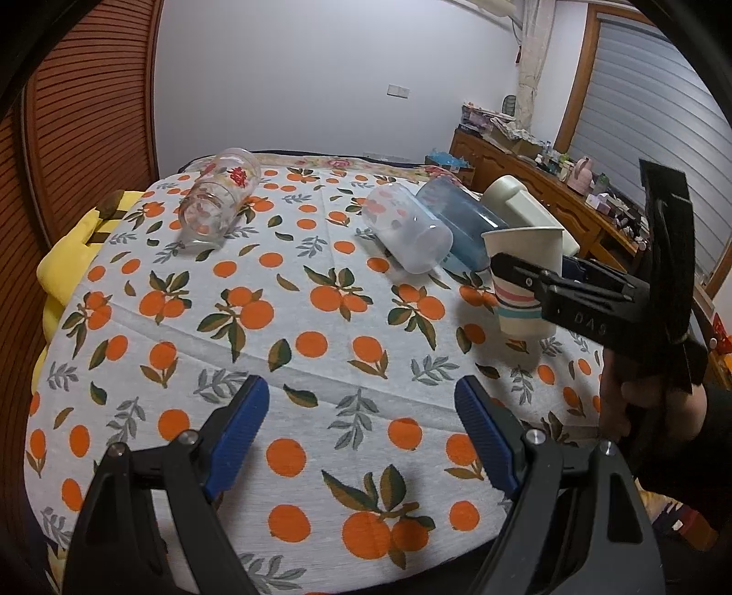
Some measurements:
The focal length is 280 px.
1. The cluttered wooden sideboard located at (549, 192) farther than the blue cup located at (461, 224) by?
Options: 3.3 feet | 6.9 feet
3.3 feet
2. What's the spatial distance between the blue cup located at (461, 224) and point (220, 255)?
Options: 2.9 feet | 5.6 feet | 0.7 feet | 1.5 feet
0.7 feet
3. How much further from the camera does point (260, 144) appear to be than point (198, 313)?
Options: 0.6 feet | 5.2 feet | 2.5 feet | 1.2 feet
5.2 feet
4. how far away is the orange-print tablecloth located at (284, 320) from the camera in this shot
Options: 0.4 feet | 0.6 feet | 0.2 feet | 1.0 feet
0.6 feet
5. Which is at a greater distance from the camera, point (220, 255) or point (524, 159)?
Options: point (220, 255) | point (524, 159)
point (524, 159)
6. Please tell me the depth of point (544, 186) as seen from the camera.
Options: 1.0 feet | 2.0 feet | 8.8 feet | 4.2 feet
4.2 feet
